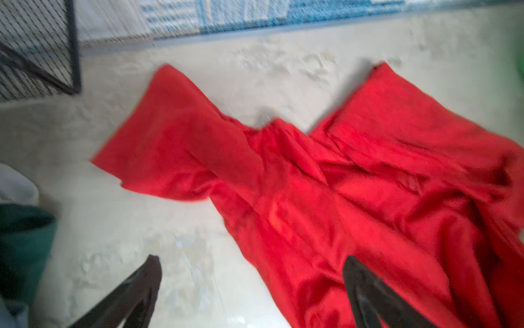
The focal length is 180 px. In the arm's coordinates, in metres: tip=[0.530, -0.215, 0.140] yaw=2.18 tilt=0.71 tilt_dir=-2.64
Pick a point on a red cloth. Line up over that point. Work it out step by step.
Red cloth: pixel (340, 184)
Going straight down, the gripper lands at: (242, 234)
Error right in the image ≈ 0.119 m
Error up in the image ≈ 0.051 m
Image right, in the arm's axes = (cos(yaw), sin(yaw)) = (cos(2.18), sin(2.18)) = (-0.572, 0.820)
Image up, in the arm's axes = (-sin(yaw), cos(yaw)) = (-0.820, -0.572)
Move = error right × image right + error up × image up = 0.119 × (-0.572, 0.820) + 0.051 × (-0.820, -0.572) = (-0.110, 0.068) m
New position = tip + move = (0.530, -0.215) + (-0.110, 0.068) = (0.420, -0.147) m
Distance to move = √((-0.110)² + 0.068²) = 0.129 m
Lined up to begin with (within 0.02 m)? 0.129 ≥ 0.02, so no
